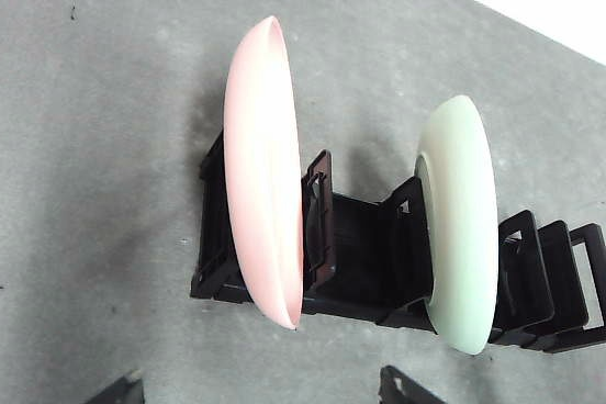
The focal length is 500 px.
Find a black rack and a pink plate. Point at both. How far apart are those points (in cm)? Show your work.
Black rack: at (368, 268), depth ≈ 44.6 cm
Pink plate: at (260, 137), depth ≈ 25.6 cm
Offset in the image plane ≈ 11.8 cm
Depth offset = 44.6 - 25.6 = 19.0 cm
Total distance = sqrt(offset in the image plane^2 + depth offset^2) = sqrt(11.8^2 + 19.0^2) = 22.4 cm
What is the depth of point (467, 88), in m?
0.630
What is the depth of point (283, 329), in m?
0.402
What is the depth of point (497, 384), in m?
0.475
